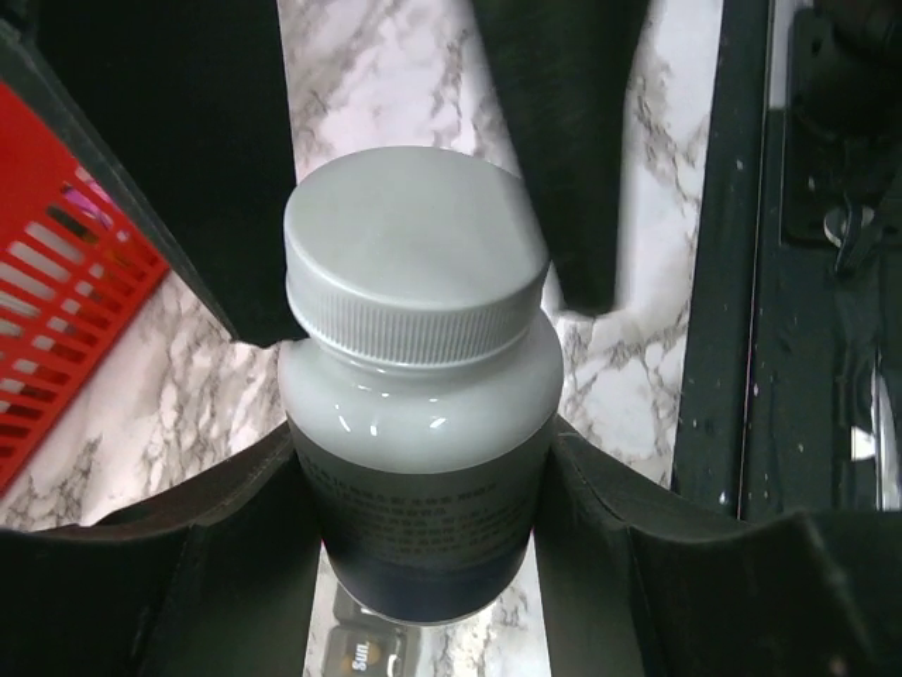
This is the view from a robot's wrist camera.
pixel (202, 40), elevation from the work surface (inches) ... 10.8
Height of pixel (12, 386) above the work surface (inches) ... 2.0
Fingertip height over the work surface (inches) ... 7.0
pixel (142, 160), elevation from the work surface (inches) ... 10.8
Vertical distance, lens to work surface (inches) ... 12.5
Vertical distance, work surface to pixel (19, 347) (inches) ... 2.7
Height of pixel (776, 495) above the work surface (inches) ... 0.0
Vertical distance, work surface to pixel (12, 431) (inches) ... 1.2
